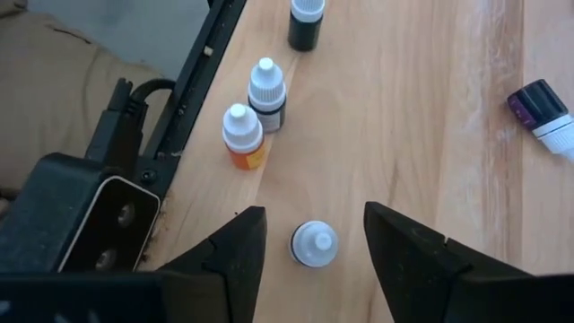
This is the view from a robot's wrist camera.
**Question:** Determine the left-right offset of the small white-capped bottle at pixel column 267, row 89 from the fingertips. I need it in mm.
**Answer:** 20 millimeters left, roughly.

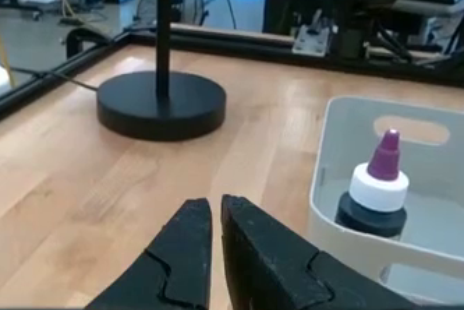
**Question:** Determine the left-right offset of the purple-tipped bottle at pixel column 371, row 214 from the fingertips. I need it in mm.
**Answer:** 97 millimeters right, roughly.

